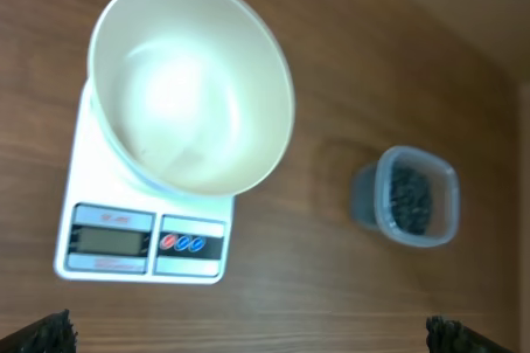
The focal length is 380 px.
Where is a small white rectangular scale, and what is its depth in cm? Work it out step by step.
Pixel: (143, 233)
Edge pixels: (68, 181), (232, 205)
Apparent size = sqrt((232 - 68)**2 + (205 - 181)**2) = 166 px
Real size ~ 14.9 cm
Distance from the camera = focal length * real size / apparent size = 380 * 14.9 / 166 = 34.1 cm
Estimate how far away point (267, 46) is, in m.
0.324
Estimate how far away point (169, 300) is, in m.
0.365
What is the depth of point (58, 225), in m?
0.315
